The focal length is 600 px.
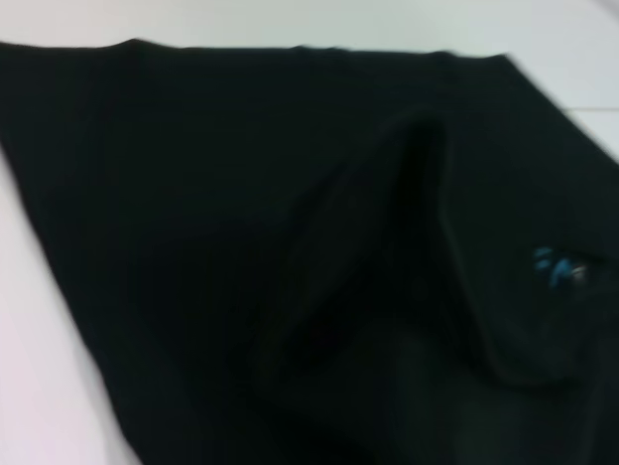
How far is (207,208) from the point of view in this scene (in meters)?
0.341

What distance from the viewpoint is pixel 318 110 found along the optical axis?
451 millimetres

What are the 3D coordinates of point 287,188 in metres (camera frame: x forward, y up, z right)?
(0.379, 0.028, -0.014)

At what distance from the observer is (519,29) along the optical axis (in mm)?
733

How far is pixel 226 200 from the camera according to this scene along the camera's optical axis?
0.351 meters

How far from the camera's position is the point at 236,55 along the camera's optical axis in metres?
0.459

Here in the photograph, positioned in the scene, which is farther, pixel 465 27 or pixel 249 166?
pixel 465 27

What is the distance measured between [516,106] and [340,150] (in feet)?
0.730

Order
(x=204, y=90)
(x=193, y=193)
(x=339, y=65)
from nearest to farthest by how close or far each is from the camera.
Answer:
(x=193, y=193) → (x=204, y=90) → (x=339, y=65)

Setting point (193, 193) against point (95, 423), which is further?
point (193, 193)

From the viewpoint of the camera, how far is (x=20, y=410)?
0.728ft

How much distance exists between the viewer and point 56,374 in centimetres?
24.0

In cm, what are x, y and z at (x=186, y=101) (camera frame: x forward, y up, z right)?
(40.4, 8.7, -8.2)

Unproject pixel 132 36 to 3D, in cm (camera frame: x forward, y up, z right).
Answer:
(42.6, 13.7, -12.4)

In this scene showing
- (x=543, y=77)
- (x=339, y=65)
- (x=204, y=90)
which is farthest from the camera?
(x=543, y=77)

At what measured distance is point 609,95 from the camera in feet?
2.279

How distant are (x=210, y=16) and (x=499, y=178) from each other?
0.265 meters

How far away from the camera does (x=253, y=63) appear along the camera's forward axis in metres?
0.459

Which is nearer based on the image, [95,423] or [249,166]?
[95,423]

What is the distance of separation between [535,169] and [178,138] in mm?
304

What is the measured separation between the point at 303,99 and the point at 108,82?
0.461 feet

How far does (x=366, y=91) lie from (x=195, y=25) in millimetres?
143

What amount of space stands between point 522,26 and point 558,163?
0.291 m
